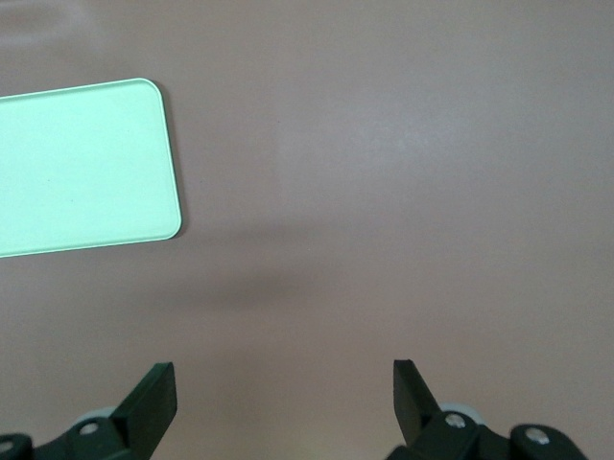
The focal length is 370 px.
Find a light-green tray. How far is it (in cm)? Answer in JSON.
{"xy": [88, 176], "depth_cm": 62.7}
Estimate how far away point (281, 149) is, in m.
0.60
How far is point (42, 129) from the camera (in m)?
0.62
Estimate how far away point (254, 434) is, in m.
0.69
